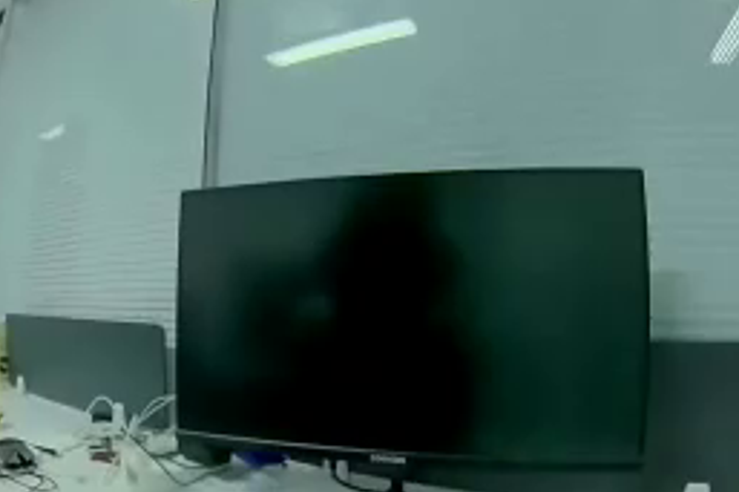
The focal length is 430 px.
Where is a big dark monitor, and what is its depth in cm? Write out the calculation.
Position in the image: (404, 315)
Edges: (412, 176), (412, 456)
Apparent size = 456 - 176 = 280 px
Actual size ~ 33.7 cm
Distance from the camera = focal length * actual size / apparent size = 430 * 33.7 / 280 = 51.8 cm
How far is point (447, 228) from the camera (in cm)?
50.3
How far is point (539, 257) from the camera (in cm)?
47.5
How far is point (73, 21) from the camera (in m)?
1.166
